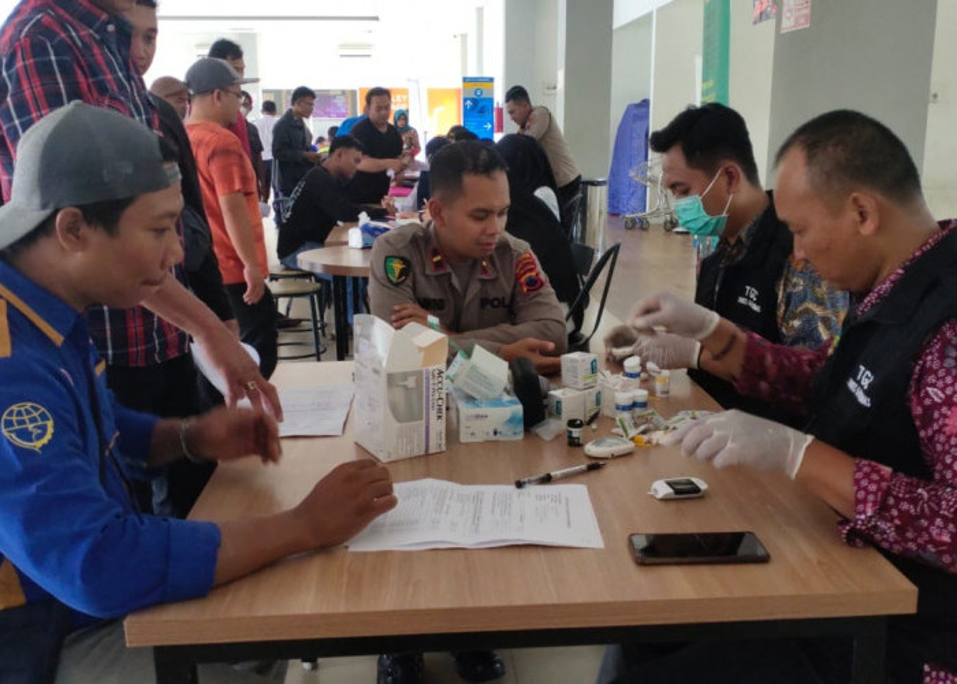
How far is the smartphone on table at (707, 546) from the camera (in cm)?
108.7
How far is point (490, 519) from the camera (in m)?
1.190
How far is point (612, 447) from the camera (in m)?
1.446
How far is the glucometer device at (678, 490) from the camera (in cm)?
127.1
